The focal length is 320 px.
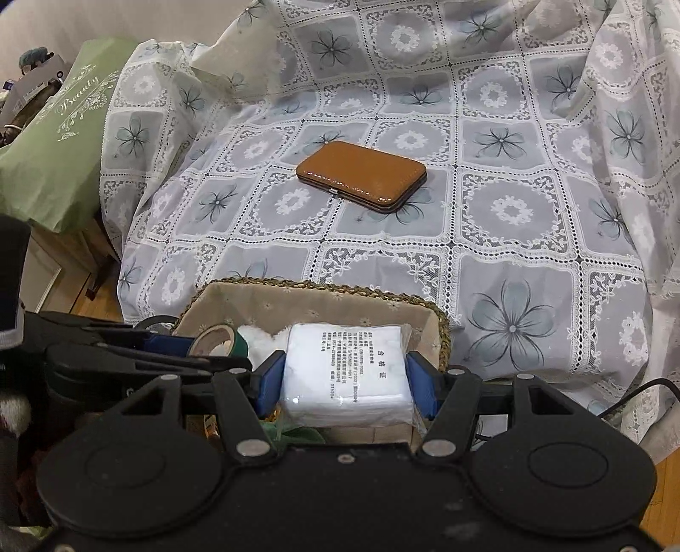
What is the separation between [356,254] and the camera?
284mm

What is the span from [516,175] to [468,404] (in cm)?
32.2

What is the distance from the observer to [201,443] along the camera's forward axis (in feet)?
0.174

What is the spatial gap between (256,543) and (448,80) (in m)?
0.559

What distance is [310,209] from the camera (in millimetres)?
344

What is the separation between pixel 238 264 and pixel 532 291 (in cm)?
28.3

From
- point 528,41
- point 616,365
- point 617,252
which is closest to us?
point 616,365

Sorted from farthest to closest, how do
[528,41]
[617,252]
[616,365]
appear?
[528,41], [617,252], [616,365]

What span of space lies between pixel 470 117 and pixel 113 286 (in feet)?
5.458

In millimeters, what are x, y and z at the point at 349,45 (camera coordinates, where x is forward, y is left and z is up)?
(404, -1, 373)

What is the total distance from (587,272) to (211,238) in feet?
1.290

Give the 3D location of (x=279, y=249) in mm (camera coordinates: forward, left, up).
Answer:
(311, 68, 30)

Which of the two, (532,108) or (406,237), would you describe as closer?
(406,237)

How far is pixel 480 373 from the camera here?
0.766 ft

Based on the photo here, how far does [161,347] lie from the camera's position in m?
0.200

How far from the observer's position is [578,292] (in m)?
0.213

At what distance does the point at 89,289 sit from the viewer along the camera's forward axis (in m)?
1.258

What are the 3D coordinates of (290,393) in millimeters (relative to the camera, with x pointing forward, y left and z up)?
(115, 22, -43)

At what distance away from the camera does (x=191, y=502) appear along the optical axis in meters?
0.037

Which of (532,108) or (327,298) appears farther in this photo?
(532,108)

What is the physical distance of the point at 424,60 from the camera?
396mm

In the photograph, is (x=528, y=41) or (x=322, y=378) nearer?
(x=322, y=378)

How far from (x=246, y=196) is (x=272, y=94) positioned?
30.6 centimetres
